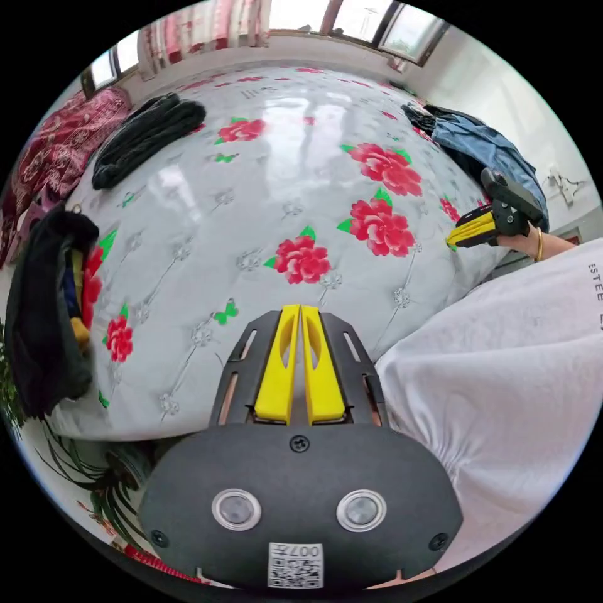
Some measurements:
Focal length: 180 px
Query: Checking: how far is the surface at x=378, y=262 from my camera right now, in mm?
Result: 316 mm
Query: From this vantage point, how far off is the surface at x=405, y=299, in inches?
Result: 12.1 in
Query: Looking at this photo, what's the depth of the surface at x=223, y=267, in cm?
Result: 27.6 cm
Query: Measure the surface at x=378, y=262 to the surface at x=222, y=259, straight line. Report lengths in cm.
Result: 28.5 cm
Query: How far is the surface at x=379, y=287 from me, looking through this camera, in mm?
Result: 304 mm
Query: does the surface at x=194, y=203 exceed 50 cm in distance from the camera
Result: nope
